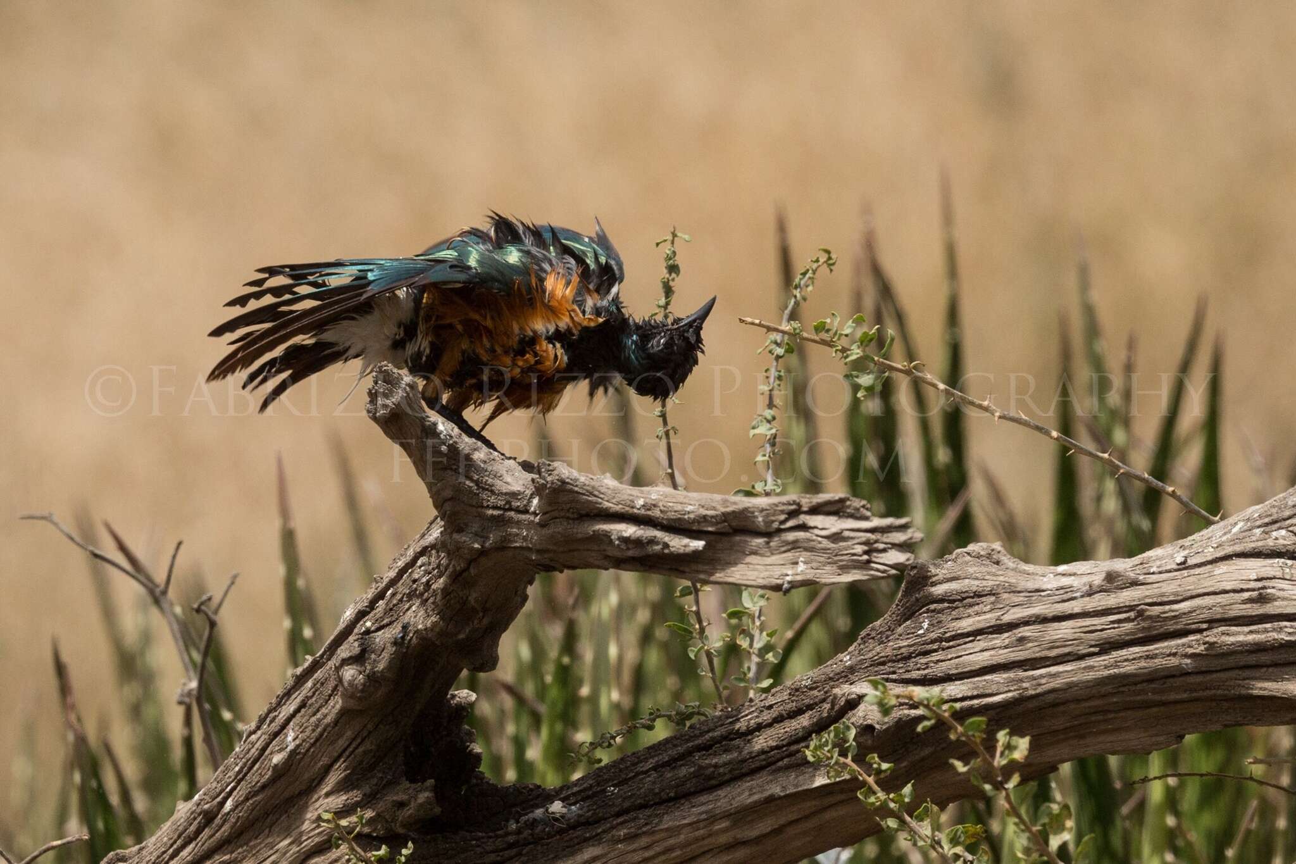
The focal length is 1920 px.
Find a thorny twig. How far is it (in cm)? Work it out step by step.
Pixel: (1003, 414)
Edges: (743, 318), (1217, 516)
Apparent size = sqrt((1217 - 743)^2 + (516 - 318)^2) = 514 px
Real size ≈ 16.4 cm
Depth = focal length * real size / apparent size = 1920 * 16.4 / 514 = 61.3 cm
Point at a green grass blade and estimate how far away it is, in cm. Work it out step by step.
Pixel: (954, 378)
Edges: (947, 171), (959, 547)
Apparent size = sqrt((959 - 947)^2 + (547 - 171)^2) = 376 px
Real size ≈ 17.1 cm
Depth = focal length * real size / apparent size = 1920 * 17.1 / 376 = 87.3 cm
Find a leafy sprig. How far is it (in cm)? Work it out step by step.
Pixel: (779, 378)
Edges: (753, 495), (821, 249)
Apparent size = sqrt((821 - 753)^2 + (495 - 249)^2) = 255 px
Real size ≈ 8.7 cm
Depth = focal length * real size / apparent size = 1920 * 8.7 / 255 = 65.5 cm
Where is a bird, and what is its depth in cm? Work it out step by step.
Pixel: (464, 324)
Edges: (215, 328), (705, 320)
Apparent size = sqrt((705 - 215)^2 + (328 - 320)^2) = 490 px
Real size ≈ 19.6 cm
Depth = focal length * real size / apparent size = 1920 * 19.6 / 490 = 76.8 cm
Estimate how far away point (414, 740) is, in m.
0.65
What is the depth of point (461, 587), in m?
0.62
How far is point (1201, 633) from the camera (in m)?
0.57
